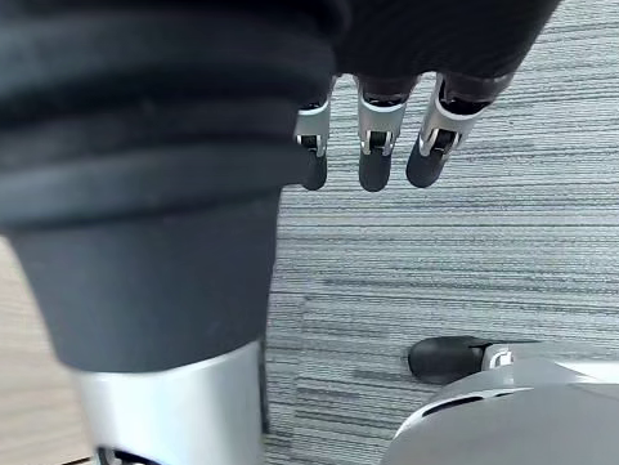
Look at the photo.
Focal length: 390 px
(1) Does pixel x=27, y=343 appear closer to the camera than pixel x=561, y=35 in this picture? Yes or no?
Solution: yes
(2) For this image, determine the depth of pixel x=86, y=299. Measure in centimeters. Roughly is fine.
Solution: about 5cm
(3) Of pixel x=467, y=254 and pixel x=201, y=389, which one is farther from the camera?
Solution: pixel x=467, y=254
(4) Which sits closer to the camera, pixel x=110, y=143 or pixel x=402, y=295, in this frame?
Solution: pixel x=110, y=143
(5) What distance separates pixel x=561, y=35 from pixel x=467, y=254, in centimeters? Roughly is fine.
Solution: about 40cm
(6) Measure the straight-line distance from pixel x=110, y=143 to pixel x=402, y=295. Measure in centimeters. Roughly is fine.
Solution: about 60cm
